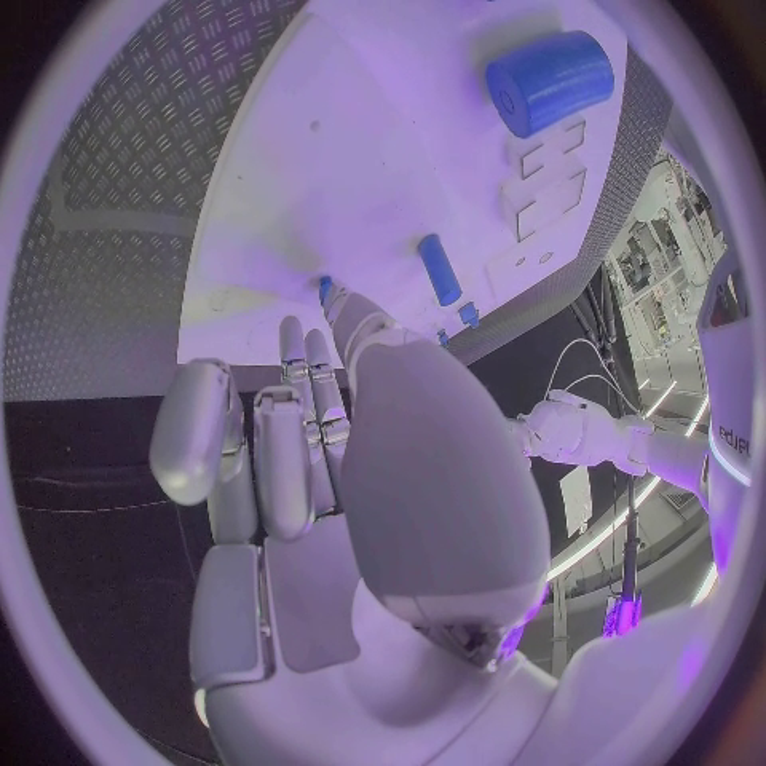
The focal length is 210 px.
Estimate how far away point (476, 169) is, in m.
0.101
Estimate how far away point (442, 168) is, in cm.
9.8
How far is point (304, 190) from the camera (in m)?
0.081
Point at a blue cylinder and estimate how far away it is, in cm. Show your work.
Position in the image: (438, 264)
Edges: (426, 237), (453, 302)
Span in pixels = √((453 − 426)² + (302 − 237)²) = 70 px
Real span ≈ 4.0 cm
Depth = focal length × real span / span in pixels = 210 × 4.0 / 70 = 12.0 cm
